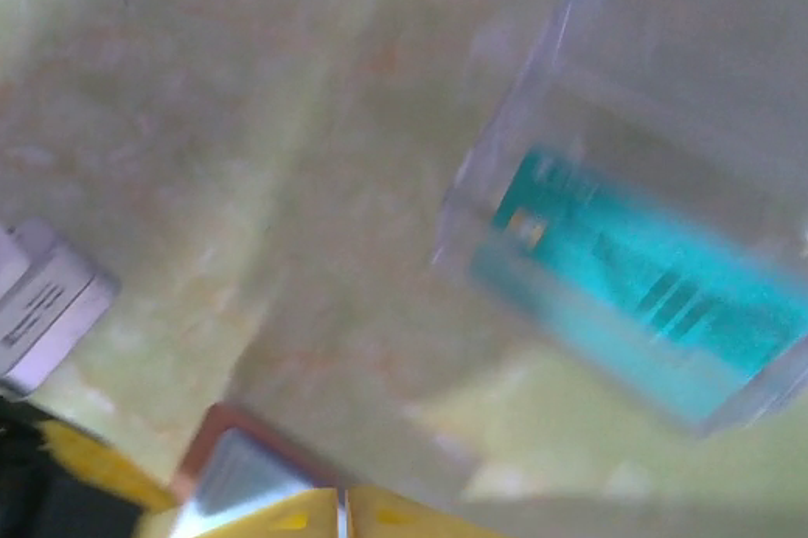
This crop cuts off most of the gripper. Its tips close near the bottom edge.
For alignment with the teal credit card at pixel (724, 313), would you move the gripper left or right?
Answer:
right
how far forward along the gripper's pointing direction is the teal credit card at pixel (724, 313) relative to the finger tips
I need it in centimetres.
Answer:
around 7.5 centimetres
